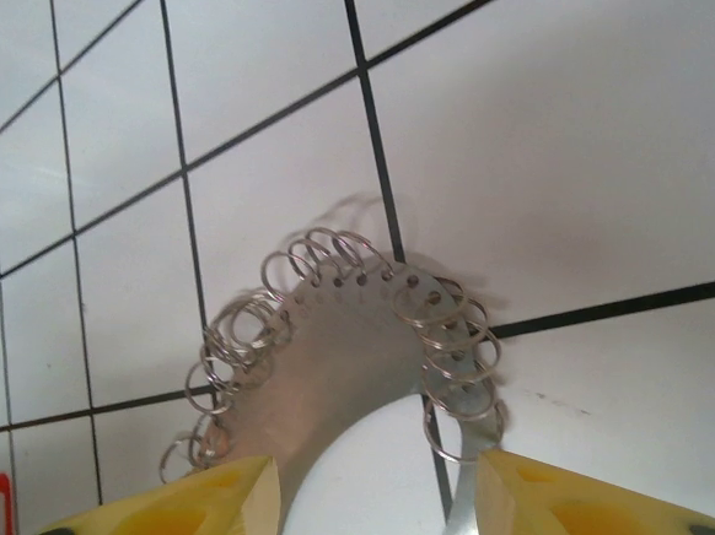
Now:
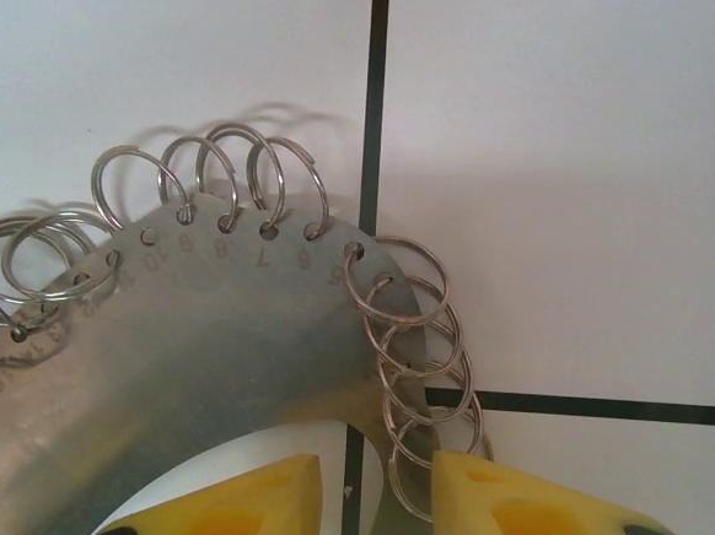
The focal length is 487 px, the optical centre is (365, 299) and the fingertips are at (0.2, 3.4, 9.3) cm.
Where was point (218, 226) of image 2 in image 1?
[334, 284]
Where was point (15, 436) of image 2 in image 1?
[255, 429]
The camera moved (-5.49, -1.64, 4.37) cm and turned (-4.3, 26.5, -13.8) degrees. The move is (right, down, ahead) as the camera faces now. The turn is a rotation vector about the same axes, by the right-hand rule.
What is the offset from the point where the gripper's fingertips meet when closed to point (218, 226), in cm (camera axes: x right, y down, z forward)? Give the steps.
Same point in image 1: (334, 284)
Lens distortion: small
With the camera's turn undone = (334, 284) rotated by (4.3, -26.5, 13.8) degrees = (94, 203)
Parallax in x = 94 − 218 = -124 px
Pixels from centre = 94 − 365 = -271 px
Depth = (focal length × move right − pixels from centre × move ahead) ÷ parallax = (487 × (-5.49) − (-271) × 4.37) ÷ (-124) = (-2673.63 − (-1184.27)) ÷ (-124) = -1489.36 ÷ (-124) = 12.0 cm
Right of the camera = (x − centre x) × depth ÷ focal length = (218 − 365) × 12.0 ÷ 487 = -3.6 cm
Down from the camera = (y − centre y) × depth ÷ focal length = (226 − 299) × 12.0 ÷ 487 = -1.8 cm
Offset = (right, down, depth) − fingertips = (-3.6, -1.8, 12.0) − (0.2, 3.4, 9.3) = (-3.8, -5.2, 2.7) cm
If I closed now, would that point be between the fingertips? no
